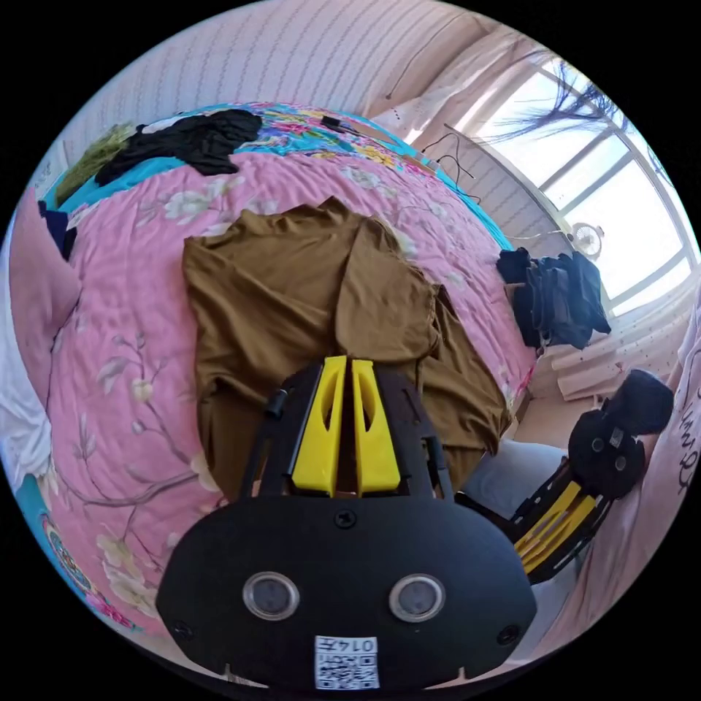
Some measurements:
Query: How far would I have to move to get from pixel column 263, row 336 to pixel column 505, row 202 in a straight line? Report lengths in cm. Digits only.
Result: 195.1
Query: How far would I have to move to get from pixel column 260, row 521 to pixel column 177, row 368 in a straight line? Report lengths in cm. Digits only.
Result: 21.7
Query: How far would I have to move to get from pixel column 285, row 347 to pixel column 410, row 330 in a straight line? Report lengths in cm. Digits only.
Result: 18.7
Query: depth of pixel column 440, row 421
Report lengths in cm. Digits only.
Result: 28.6
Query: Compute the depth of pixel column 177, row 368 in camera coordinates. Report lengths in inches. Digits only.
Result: 7.0
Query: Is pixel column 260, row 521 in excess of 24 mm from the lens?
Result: yes
